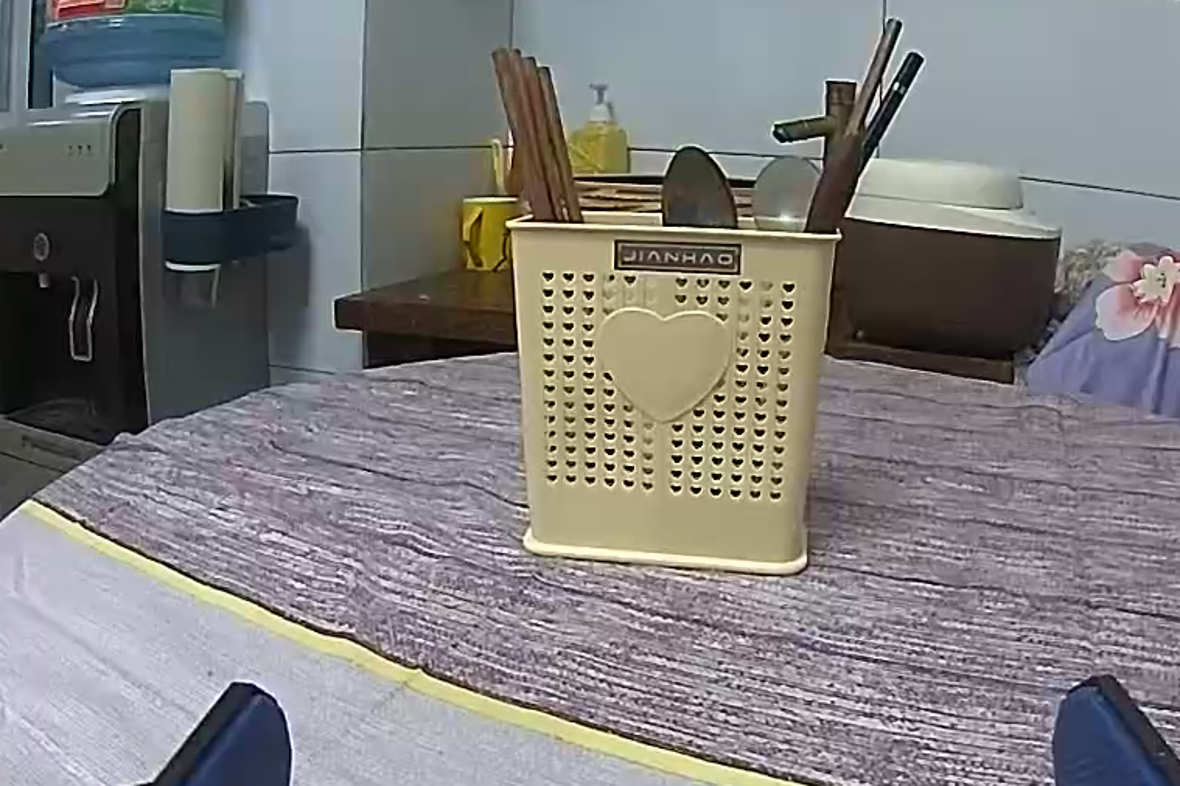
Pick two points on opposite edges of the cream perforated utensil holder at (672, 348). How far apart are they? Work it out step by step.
True span ≈ 12.9 cm
Opposite edges: (522, 386), (815, 405)
Apparent span = √((815 − 522)² + (405 − 386)²) = 294 px
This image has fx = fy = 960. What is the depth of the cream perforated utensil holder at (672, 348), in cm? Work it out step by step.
Distance from the camera = focal length × true span ÷ apparent span = 960 × 12.9 ÷ 294 = 42.1 cm
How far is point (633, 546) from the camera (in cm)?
44.0
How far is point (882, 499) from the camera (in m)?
0.524
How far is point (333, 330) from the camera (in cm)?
121.2
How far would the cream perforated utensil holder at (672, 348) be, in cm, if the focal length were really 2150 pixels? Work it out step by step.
Distance from the camera = focal length × true span ÷ apparent span = 2150 × 12.9 ÷ 294 = 94.3 cm
